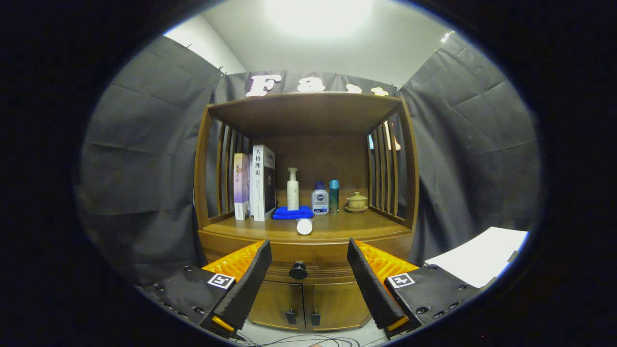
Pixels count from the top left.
Prompt: I'd like the distance from the camera to pixel (187, 110).
Response: Approx. 716 mm

Prompt: Camera-to-pixel (306, 76) range?
Response: Approx. 1094 mm

Prompt: Please determine how far apart pixel (232, 150) and pixel (299, 285) are.
Response: Approx. 542 mm

Prompt: From the camera, how far is pixel (373, 185)?
Response: Approx. 625 mm

